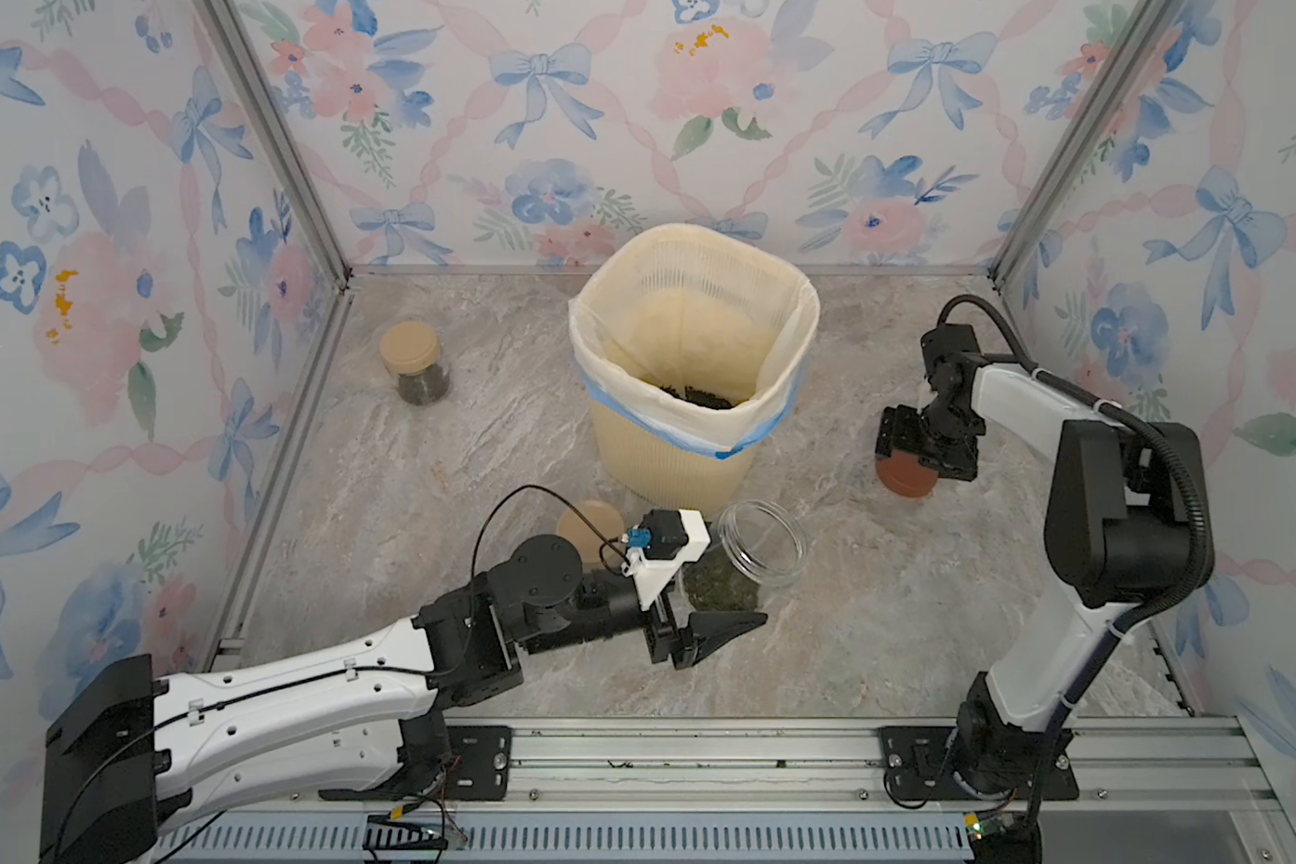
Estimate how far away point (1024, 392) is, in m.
0.653
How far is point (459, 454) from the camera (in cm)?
100.4
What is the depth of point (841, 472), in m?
0.991
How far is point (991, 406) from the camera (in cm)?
70.8
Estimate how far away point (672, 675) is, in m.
0.818
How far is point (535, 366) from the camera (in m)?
1.103
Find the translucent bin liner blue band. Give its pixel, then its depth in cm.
(695, 347), 99.7 cm
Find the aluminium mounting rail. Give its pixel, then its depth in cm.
(754, 781), 74.9 cm
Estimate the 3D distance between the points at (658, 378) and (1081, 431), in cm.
58.8
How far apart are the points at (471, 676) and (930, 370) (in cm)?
62.2
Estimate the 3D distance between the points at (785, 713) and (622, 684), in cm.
18.9
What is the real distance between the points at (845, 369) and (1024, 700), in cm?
55.3
